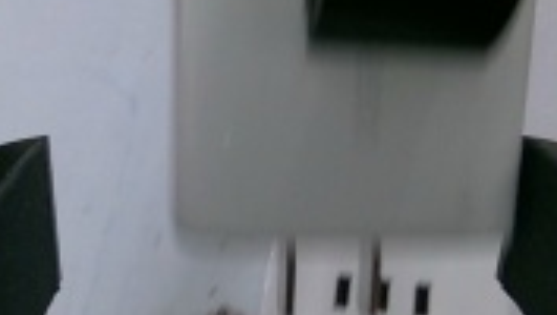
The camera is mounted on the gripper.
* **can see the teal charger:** Nope
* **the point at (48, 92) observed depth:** 35.2cm
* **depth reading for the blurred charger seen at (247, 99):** 13.0cm
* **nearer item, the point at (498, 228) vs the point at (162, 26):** The point at (498, 228)
